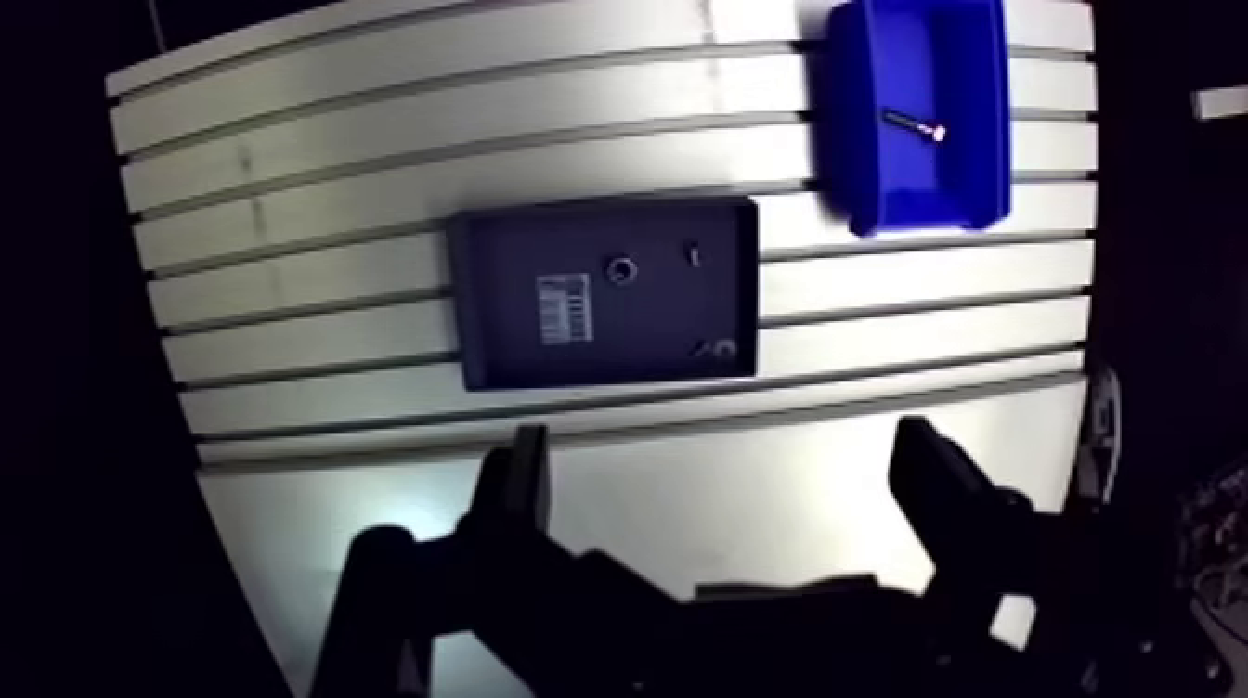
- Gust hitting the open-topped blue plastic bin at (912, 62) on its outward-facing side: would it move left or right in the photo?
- Left
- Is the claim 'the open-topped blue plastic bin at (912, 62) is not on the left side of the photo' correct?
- Yes
